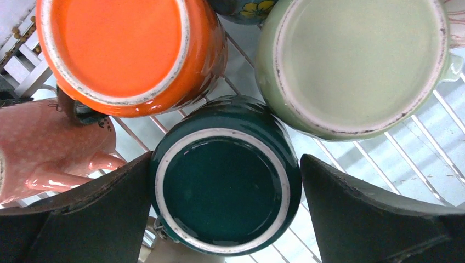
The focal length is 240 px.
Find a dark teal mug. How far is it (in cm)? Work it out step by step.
Position in the image: (226, 181)
Edges: (154, 206), (294, 153)
Apparent size = sqrt((294 - 154)^2 + (206 - 153)^2) = 150 px
Real size: about 8.0 cm
Depth = focal length * real size / apparent size = 240 * 8.0 / 150 = 12.8 cm
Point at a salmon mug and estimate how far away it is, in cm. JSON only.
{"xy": [54, 150], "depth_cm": 14.6}
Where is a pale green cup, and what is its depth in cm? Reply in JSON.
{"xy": [356, 59], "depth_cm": 10.1}
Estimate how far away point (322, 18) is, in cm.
9.9
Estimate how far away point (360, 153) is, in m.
0.241
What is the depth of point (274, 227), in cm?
12.1
